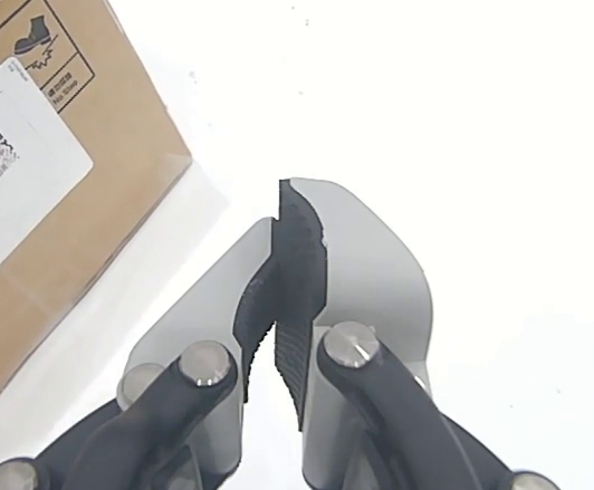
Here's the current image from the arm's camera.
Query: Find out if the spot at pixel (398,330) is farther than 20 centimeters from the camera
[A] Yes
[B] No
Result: B
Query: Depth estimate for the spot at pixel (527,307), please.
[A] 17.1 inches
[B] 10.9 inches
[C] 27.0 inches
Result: B
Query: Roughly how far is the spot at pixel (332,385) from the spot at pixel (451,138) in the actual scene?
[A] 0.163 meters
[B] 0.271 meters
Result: B
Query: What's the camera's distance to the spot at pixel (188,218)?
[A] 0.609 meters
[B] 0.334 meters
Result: B
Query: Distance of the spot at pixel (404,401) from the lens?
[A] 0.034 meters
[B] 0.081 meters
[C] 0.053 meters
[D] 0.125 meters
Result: B
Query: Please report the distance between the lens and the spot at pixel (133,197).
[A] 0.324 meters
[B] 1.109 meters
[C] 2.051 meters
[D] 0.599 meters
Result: A
